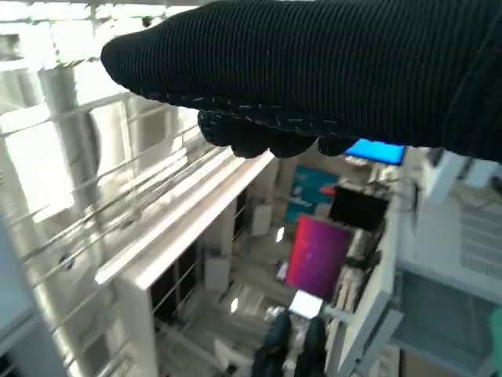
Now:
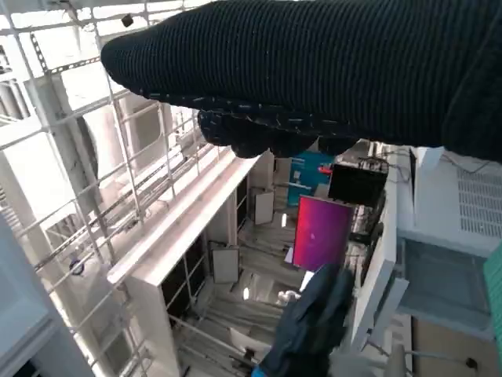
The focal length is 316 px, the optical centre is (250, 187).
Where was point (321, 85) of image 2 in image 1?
on the gripper
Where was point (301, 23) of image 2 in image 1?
on the gripper
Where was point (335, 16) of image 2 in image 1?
on the gripper
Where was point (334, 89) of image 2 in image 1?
on the gripper
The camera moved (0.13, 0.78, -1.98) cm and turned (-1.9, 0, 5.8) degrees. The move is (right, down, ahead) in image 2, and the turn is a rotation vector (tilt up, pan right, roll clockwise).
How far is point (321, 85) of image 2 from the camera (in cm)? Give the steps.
Match in image 1: it moves with the camera, so can't triangulate
Depth ≈ 6.2 cm
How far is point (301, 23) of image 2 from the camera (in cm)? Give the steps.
Match in image 1: it moves with the camera, so can't triangulate
Depth ≈ 6.2 cm
